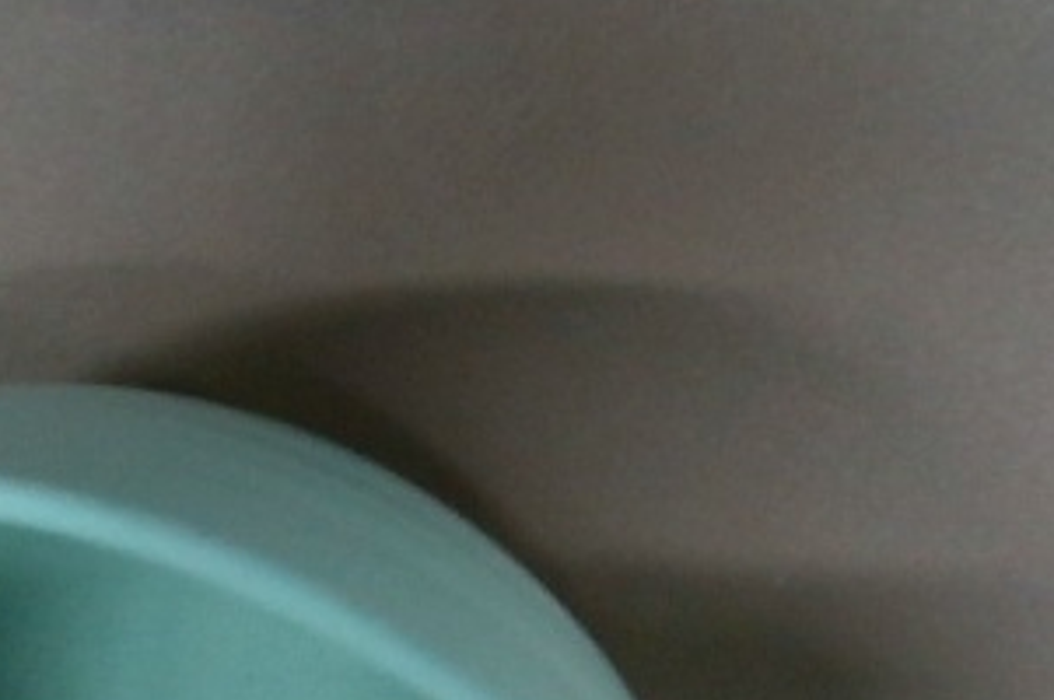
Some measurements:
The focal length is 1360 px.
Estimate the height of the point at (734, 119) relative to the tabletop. 0.0 centimeters
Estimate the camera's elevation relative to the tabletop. 13.1 centimeters
